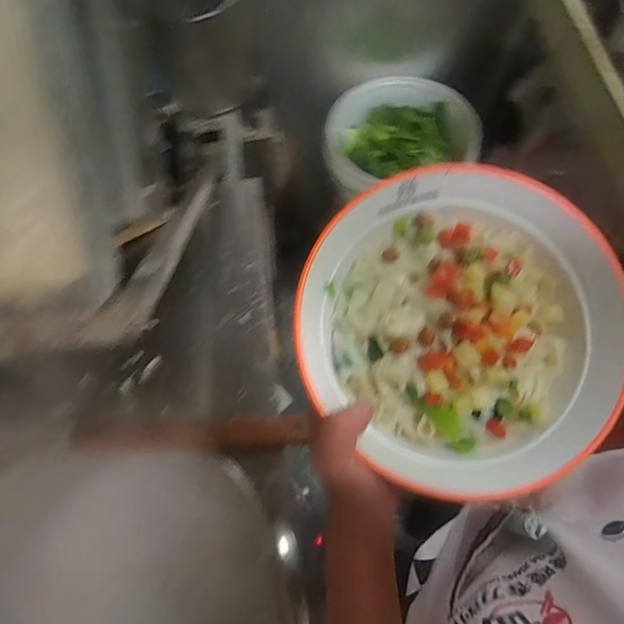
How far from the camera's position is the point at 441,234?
12.49 inches

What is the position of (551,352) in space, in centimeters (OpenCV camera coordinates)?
(17.7, 3.0, 30.9)

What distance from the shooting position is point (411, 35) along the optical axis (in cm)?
98.7

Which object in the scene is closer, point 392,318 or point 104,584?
point 392,318

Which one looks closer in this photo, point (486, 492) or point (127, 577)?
point (486, 492)

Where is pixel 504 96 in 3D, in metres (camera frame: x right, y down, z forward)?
(0.425, -0.475, 0.948)

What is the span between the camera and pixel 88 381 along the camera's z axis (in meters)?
0.550

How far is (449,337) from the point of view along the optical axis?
0.947 feet

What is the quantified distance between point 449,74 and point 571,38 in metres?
0.376

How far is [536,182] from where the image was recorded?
0.292m

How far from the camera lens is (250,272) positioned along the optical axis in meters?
0.661

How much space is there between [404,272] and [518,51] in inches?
31.98

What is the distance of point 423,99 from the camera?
37.28 inches

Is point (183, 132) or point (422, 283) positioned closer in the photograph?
point (422, 283)

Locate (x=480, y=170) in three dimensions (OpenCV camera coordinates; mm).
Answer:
(118, -99, 298)

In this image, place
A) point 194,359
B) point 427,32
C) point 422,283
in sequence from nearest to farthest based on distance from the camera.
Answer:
point 422,283
point 194,359
point 427,32

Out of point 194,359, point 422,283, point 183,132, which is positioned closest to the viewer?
point 422,283

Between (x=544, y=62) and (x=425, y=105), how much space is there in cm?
23.8

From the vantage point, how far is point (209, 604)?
2.182 feet

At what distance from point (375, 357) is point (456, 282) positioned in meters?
0.077

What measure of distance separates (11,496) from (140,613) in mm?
280

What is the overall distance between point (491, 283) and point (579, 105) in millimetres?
589

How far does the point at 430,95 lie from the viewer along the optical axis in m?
0.934
